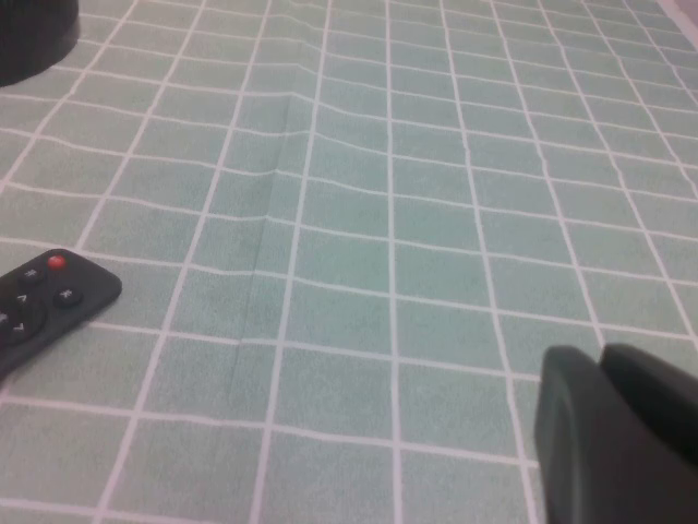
**Along the optical axis, what's the offset from the spot at <21, 372> to the spot at <319, 190>? Tell me briefly.**
My estimate is 11.5 cm.

**Say which is nearer to the lens: the spot at <653, 20> or the spot at <580, 329>. Tell me briefly.**
Pretty sure it's the spot at <580, 329>.

**What's the camera depth reading for the spot at <550, 427>? Tell me briefly.**
About 11.2 cm.

**What distance is the spot at <325, 438> from the camera at? Tell me briefly.**
Looks like 25.2 cm.

**Distance between the spot at <550, 427> and the spot at <653, 20> please
Tell me briefly.**
That's roughly 66.1 cm.

**For this image, determine the depth of the spot at <689, 263>. Tell me briefly.**
About 37.0 cm from the camera.

